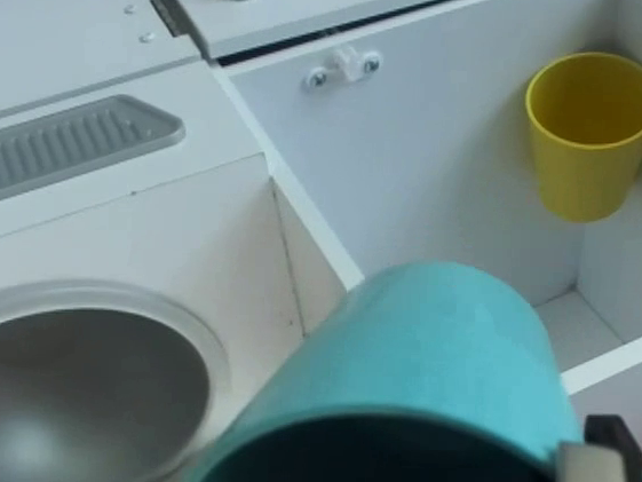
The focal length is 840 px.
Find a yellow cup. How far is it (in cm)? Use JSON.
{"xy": [595, 95], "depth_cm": 51.7}
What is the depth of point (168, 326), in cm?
38.8
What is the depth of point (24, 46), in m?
0.41
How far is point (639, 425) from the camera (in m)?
0.33
